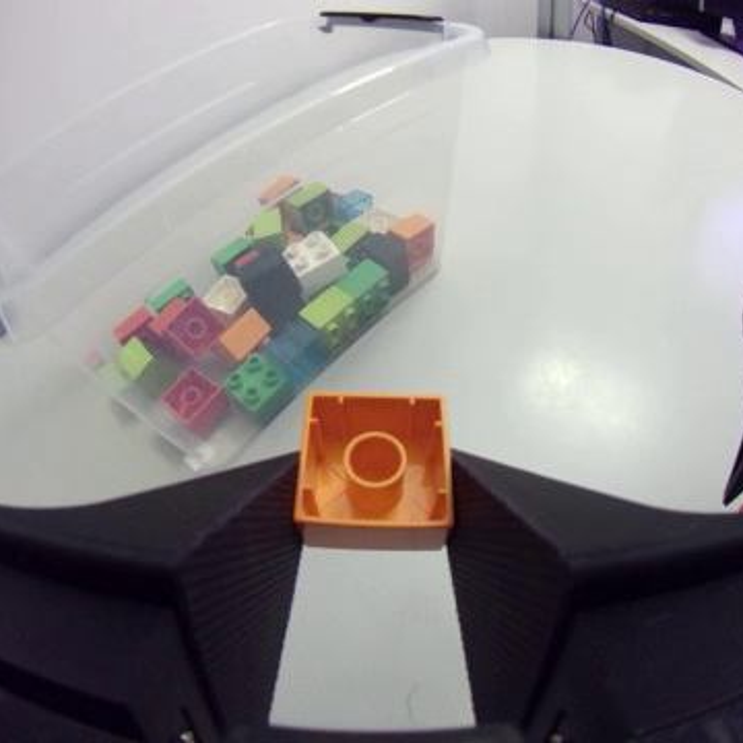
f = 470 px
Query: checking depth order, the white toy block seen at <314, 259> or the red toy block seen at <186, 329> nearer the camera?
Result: The red toy block.
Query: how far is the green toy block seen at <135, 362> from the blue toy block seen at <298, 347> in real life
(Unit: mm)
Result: Approx. 105 mm.
